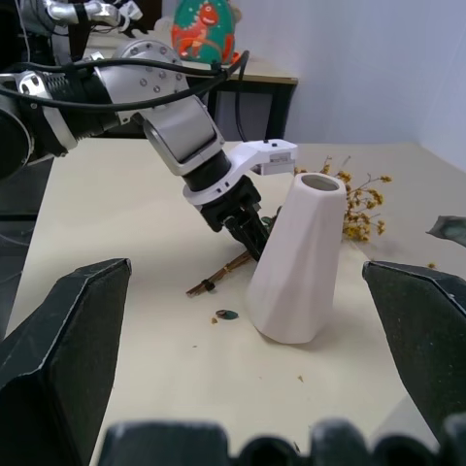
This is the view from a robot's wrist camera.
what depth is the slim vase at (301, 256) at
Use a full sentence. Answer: The slim vase at (301, 256) lies at roughly 30.1 centimeters from the camera.
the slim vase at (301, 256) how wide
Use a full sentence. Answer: To fit around the slim vase at (301, 256), the fingers should spread 6.2 centimeters.
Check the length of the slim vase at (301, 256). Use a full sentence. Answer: The overall length of the slim vase at (301, 256) works out to 14.8 centimeters.
